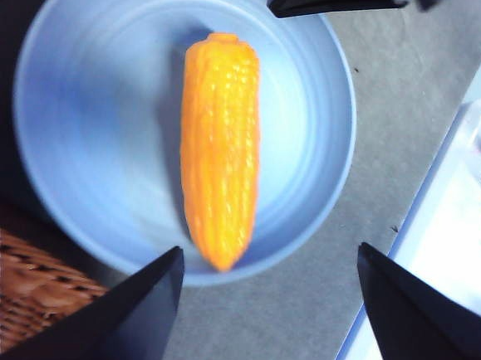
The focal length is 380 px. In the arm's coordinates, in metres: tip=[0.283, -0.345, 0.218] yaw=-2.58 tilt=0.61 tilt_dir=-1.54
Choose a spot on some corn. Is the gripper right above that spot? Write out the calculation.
Corn: at (219, 145)
Going straight down, the gripper lands at: (210, 241)
Gap right in the picture ≈ 0.001 m
Gap up in the picture ≈ 0.057 m
Picture right, in the arm's axes = (cos(yaw), sin(yaw)) = (cos(-2.58), sin(-2.58)) = (-0.846, -0.533)
Picture up, in the arm's axes = (-sin(yaw), cos(yaw)) = (0.533, -0.846)
Move = gap right × picture right + gap up × picture up = 0.001 × (-0.846, -0.533) + 0.057 × (0.533, -0.846) = (0.030, -0.049) m
Goal = tip + move = (0.283, -0.345) + (0.030, -0.049) = (0.313, -0.394) m
Distance to move = √(0.030² + (-0.049)²) = 0.057 m
Lined up (within 0.02 m)? 0.057 ≥ 0.02, so no
